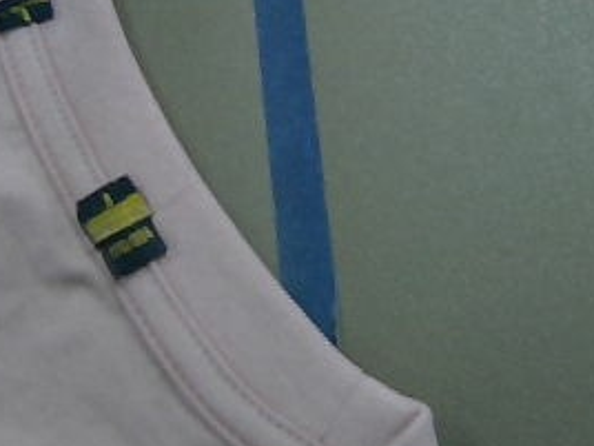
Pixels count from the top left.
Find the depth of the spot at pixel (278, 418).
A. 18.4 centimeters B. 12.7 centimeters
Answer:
A. 18.4 centimeters
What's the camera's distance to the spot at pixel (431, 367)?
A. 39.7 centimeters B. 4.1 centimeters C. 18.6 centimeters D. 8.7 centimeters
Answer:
C. 18.6 centimeters
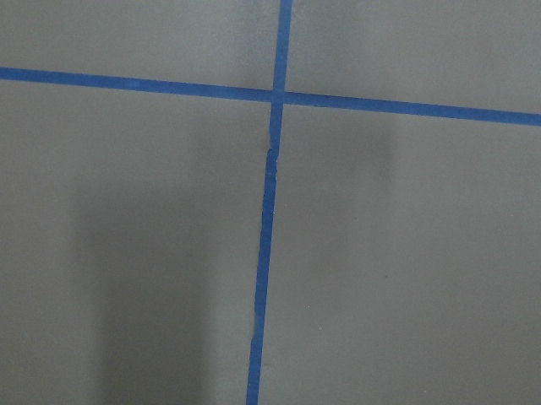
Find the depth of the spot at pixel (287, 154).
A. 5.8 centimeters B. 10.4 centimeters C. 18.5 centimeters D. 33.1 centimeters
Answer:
D. 33.1 centimeters
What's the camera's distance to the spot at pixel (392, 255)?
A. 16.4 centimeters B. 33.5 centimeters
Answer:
B. 33.5 centimeters
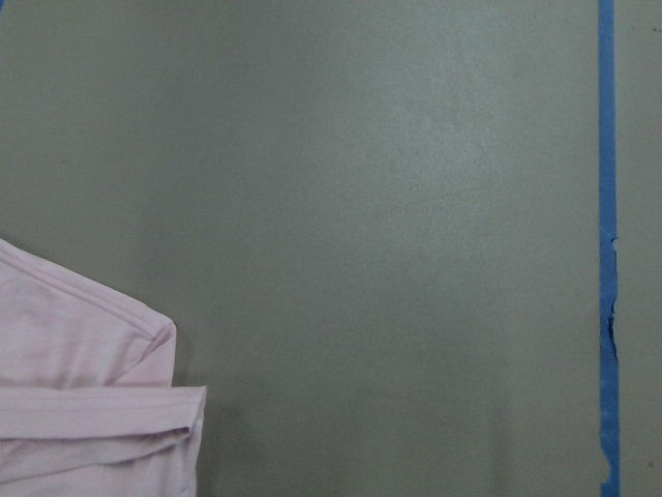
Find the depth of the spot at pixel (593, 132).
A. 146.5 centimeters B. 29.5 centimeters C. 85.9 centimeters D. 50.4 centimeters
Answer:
B. 29.5 centimeters
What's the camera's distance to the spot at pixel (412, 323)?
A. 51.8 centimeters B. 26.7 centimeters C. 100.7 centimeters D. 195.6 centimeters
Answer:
B. 26.7 centimeters
